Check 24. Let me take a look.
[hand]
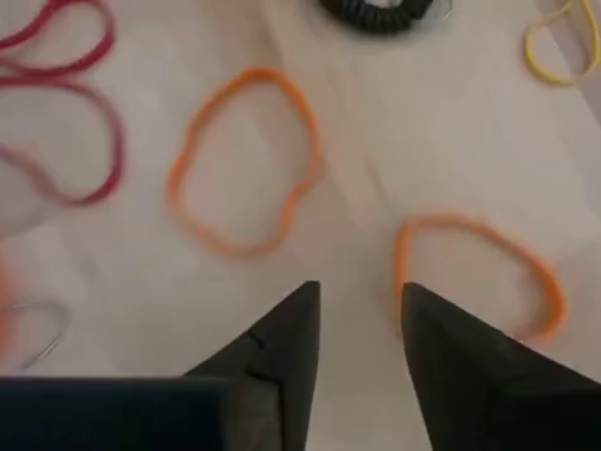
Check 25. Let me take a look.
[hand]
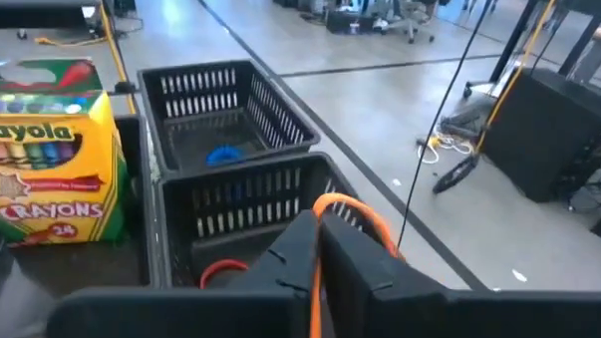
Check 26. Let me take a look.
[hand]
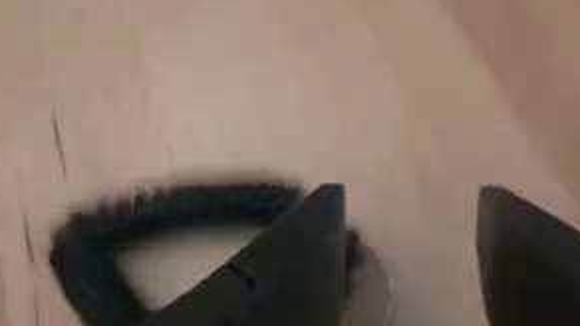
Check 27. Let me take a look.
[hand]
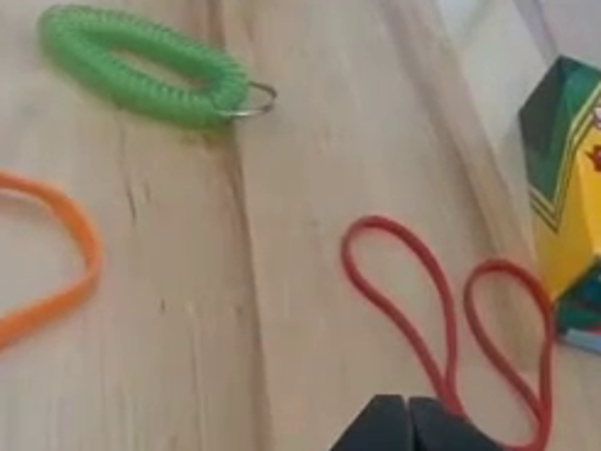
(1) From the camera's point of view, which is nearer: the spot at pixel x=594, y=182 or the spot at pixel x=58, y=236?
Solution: the spot at pixel x=58, y=236
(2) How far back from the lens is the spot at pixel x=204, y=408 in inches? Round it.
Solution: approximately 7in
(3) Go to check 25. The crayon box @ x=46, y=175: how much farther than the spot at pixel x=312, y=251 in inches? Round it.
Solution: approximately 4in
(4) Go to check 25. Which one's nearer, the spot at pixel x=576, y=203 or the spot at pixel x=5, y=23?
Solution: the spot at pixel x=5, y=23
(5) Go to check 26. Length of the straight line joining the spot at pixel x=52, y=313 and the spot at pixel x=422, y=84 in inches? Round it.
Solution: approximately 3in
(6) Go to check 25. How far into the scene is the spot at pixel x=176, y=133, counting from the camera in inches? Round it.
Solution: approximately 12in
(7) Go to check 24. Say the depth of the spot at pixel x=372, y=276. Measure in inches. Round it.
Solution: approximately 6in
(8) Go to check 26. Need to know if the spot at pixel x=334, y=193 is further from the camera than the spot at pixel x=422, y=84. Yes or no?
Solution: no
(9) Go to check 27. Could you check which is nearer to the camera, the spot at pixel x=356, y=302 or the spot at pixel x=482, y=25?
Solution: the spot at pixel x=356, y=302
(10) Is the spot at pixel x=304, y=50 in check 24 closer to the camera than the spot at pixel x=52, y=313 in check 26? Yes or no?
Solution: no
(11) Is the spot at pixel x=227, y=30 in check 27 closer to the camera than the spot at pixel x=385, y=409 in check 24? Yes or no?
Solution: no
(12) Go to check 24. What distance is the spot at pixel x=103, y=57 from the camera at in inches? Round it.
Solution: approximately 6in
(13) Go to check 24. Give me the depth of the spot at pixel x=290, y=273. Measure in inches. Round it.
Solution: approximately 6in
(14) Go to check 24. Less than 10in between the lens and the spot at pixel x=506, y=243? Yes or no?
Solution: yes
